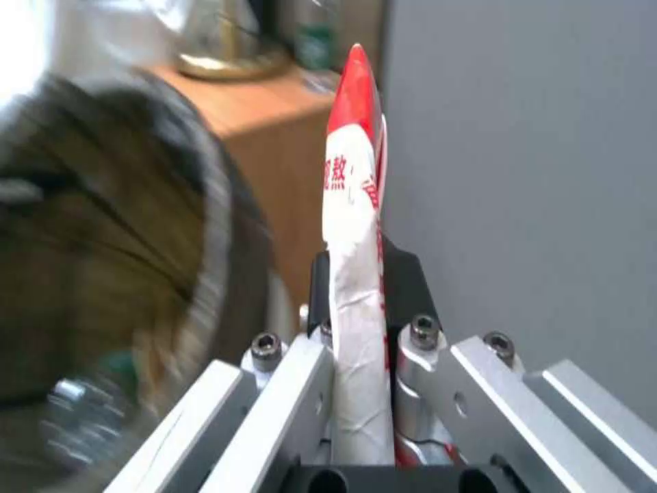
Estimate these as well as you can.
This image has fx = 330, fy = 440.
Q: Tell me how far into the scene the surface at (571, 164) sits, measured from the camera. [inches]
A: 14.3in.
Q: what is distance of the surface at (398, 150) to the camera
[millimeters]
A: 598mm.
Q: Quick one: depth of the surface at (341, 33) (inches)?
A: 21.2in.
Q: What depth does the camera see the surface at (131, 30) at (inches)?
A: 23.9in.
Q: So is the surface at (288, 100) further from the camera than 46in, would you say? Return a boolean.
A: False
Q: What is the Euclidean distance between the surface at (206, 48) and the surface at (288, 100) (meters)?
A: 0.292m.
